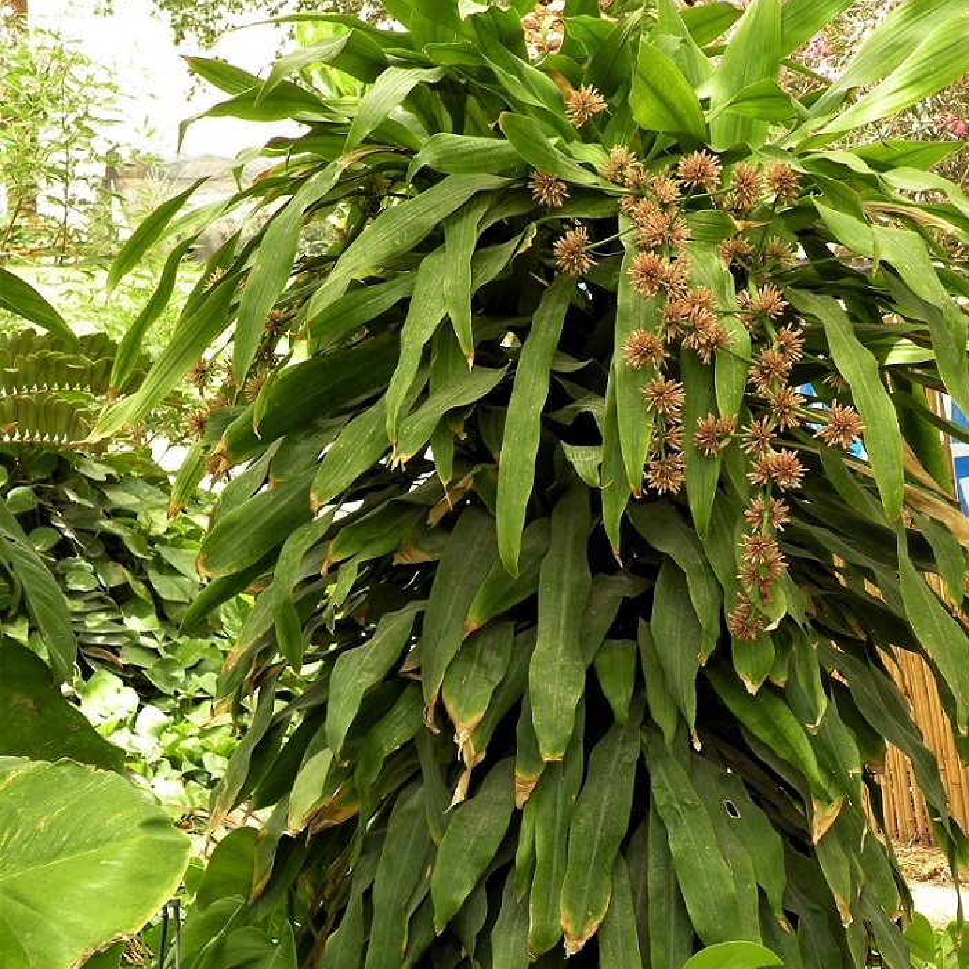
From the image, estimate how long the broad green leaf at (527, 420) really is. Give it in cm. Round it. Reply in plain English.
The object referred to as the broad green leaf at (527, 420) is roughly 51 centimeters long.
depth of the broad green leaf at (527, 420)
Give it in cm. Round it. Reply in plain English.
In this image, the depth of the broad green leaf at (527, 420) is roughly 375 centimeters.
